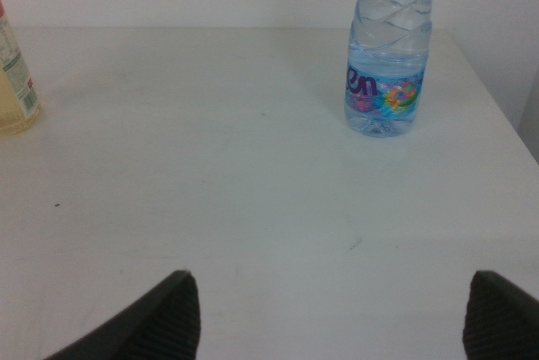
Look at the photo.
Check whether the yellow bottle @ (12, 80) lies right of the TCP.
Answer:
No
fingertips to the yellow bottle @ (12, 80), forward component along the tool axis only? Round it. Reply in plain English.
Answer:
Measured along the approach axis, the fingertips are short of the yellow bottle @ (12, 80) by 28cm.
